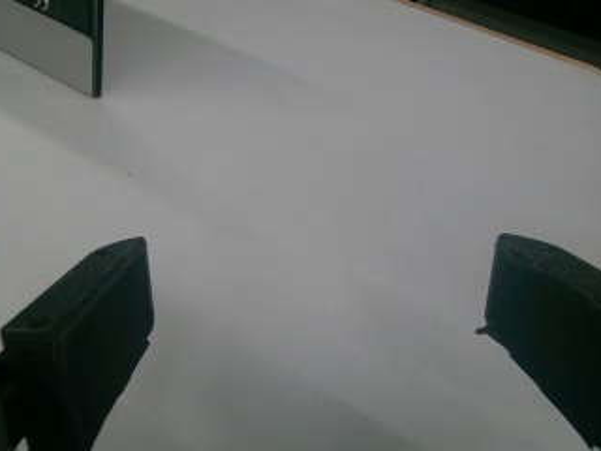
Distance from point 104,93 to point 8,124 (meters)? -> Point 8,124 and point 104,93 sit about 0.049 meters from each other.
Estimate the distance between the camera and point 8,124. [meters] -> Point 8,124 is at a depth of 0.178 meters.
camera to point 286,134 distance pls
[meters] -> From the lens, point 286,134 is about 0.217 meters away.
Estimate the real-world distance between point 511,34 and point 44,111. [meters] -> The straight-line distance between point 511,34 and point 44,111 is 1.849 meters.
Can you see whether point 44,111 or point 524,376 is farther from the camera? -> Of point 44,111 and point 524,376, the more remote from the camera is point 44,111.
How far off is point 511,34 from whoever took this picture (meters)? -> Judging by eye, point 511,34 is 1.618 meters from the camera.
